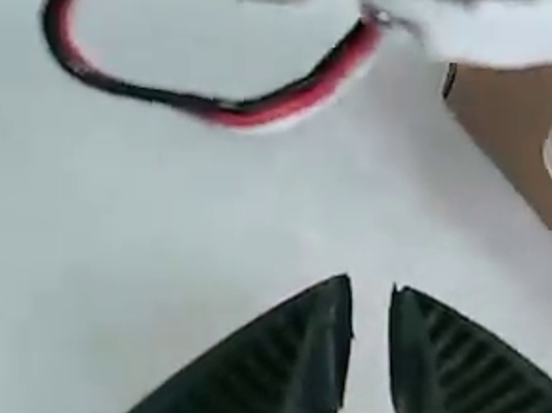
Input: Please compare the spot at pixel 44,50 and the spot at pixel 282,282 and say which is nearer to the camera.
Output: the spot at pixel 282,282
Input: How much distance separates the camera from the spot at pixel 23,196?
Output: 27 centimetres
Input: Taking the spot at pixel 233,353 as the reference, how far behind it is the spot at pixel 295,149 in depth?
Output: 18 centimetres
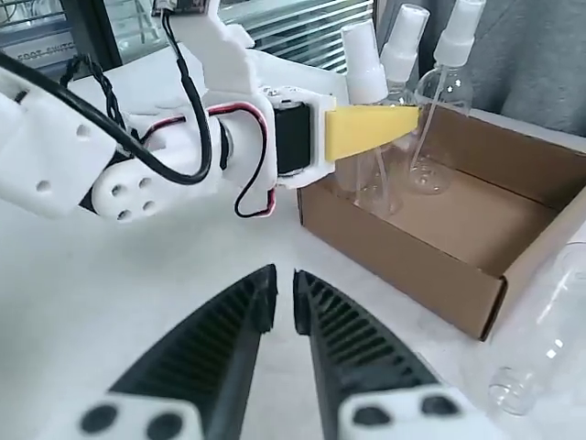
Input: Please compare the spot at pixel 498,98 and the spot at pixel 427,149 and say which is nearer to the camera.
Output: the spot at pixel 427,149
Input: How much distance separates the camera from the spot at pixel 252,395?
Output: 22 centimetres
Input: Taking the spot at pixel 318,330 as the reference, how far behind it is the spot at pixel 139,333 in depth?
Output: 14 centimetres
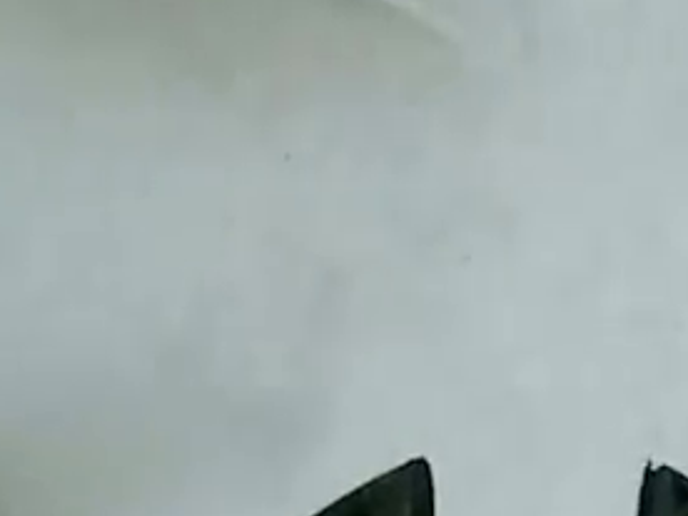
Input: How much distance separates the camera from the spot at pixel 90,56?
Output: 18 centimetres
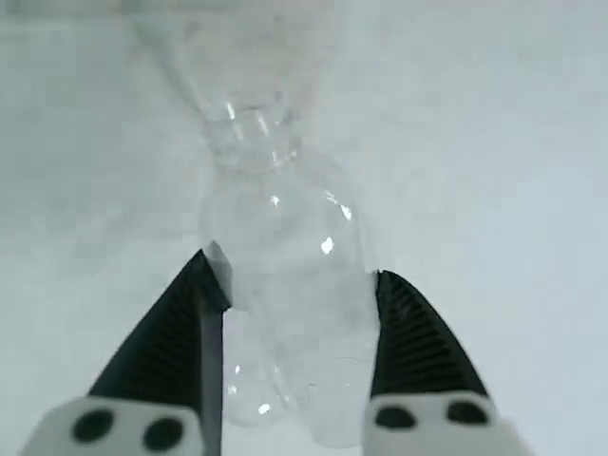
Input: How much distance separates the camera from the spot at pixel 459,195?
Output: 22 centimetres
